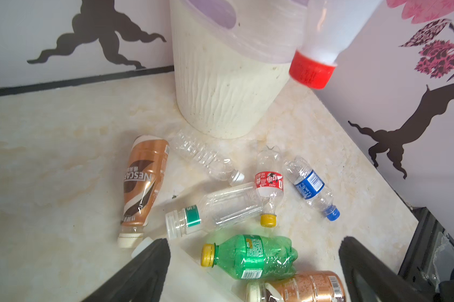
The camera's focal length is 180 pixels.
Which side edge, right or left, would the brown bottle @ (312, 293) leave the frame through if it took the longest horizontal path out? left
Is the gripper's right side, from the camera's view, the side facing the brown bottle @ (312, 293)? yes
